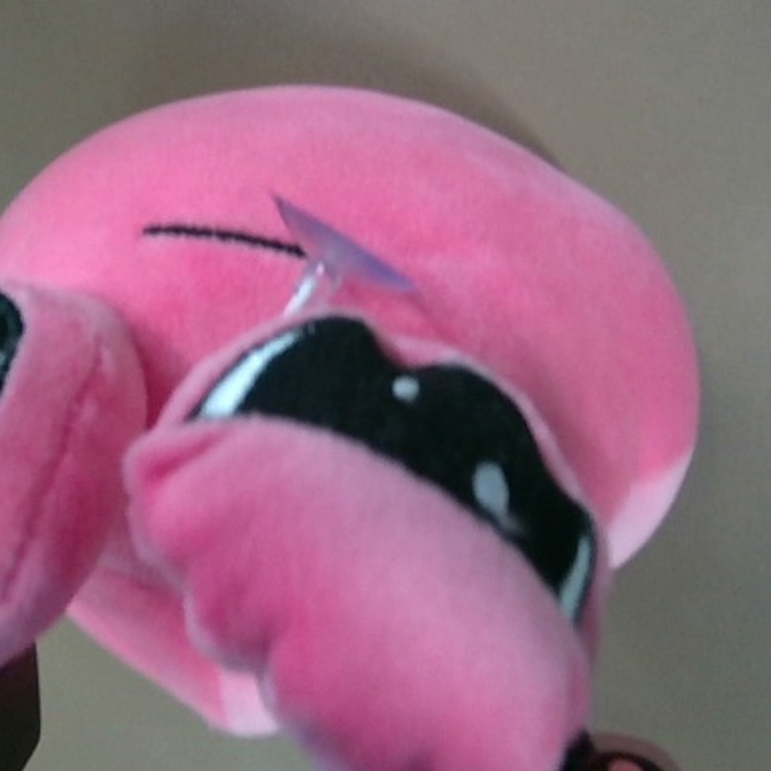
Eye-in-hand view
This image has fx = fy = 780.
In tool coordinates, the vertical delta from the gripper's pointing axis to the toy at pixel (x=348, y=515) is 2 inches up.
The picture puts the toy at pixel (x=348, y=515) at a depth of 3 inches.
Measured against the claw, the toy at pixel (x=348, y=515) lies right.
